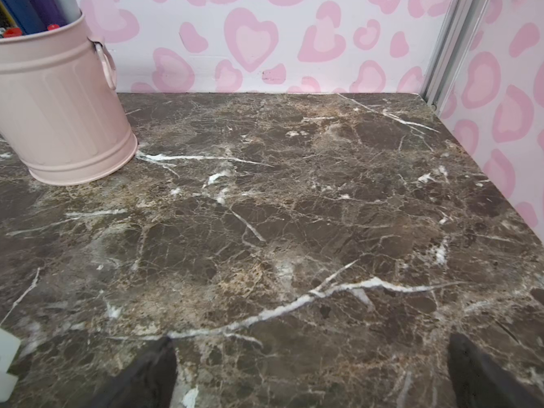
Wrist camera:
Point <402, 184> has a depth from the camera of 27 centimetres.
Of point <227, 331> and point <363, 33>, the one farther from the camera is point <363, 33>.
Measured from the camera, point <477, 251> sits behind point <467, 313> by 3 centimetres.
In the depth comparison of point <473, 243> and point <34, 182>, the closer one is point <473, 243>.
